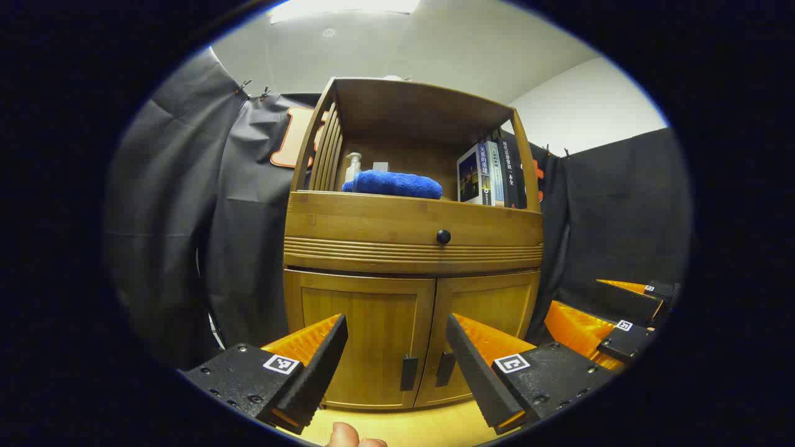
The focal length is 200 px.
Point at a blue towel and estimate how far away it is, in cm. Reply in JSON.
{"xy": [397, 184], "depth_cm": 36.6}
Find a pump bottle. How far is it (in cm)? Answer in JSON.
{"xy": [353, 166], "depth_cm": 57.1}
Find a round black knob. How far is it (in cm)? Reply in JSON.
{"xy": [443, 236], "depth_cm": 32.3}
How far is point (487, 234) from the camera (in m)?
0.347
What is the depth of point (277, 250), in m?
0.608
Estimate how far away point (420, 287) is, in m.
0.320
